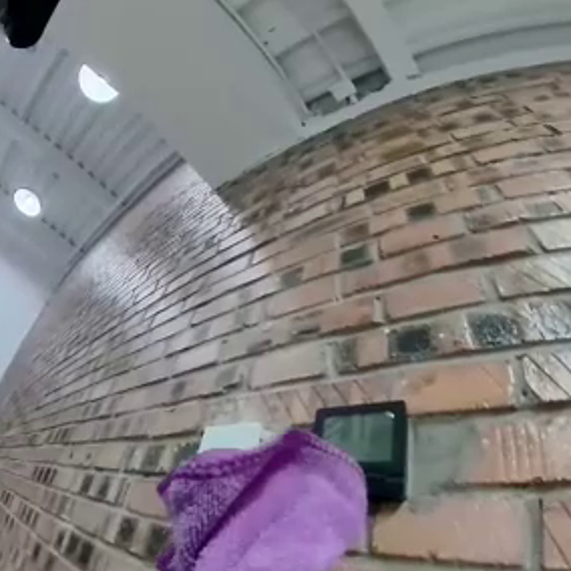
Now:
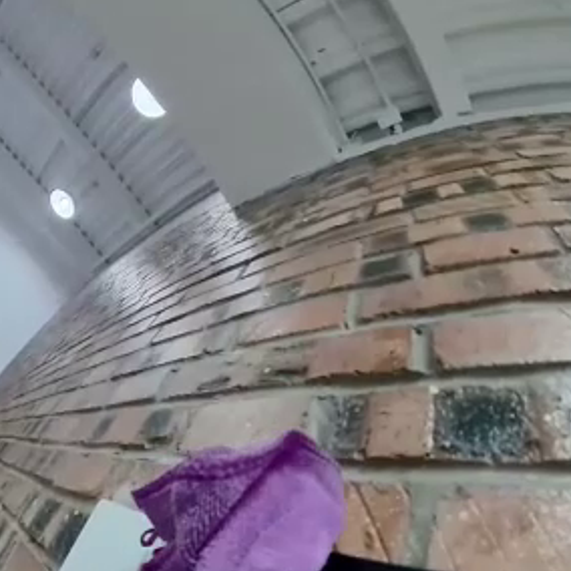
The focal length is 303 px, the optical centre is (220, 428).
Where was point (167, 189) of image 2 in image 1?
[130, 168]
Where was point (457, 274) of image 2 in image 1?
[400, 258]
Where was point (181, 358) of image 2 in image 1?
[226, 332]
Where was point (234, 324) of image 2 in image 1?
[258, 305]
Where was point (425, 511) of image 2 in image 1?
[386, 385]
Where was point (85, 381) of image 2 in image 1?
[135, 362]
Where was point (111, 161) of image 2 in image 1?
[68, 151]
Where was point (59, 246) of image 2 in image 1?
[30, 244]
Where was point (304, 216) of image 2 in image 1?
[289, 205]
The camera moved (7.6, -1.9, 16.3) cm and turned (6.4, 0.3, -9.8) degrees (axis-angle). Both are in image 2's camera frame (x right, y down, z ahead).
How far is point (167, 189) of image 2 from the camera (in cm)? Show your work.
In image 1: (130, 168)
Lens distortion: too large to triangulate
Estimated depth ≈ 387.2 cm
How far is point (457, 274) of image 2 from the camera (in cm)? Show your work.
In image 1: (400, 258)
Lens distortion: too large to triangulate
Estimated depth ≈ 18.4 cm
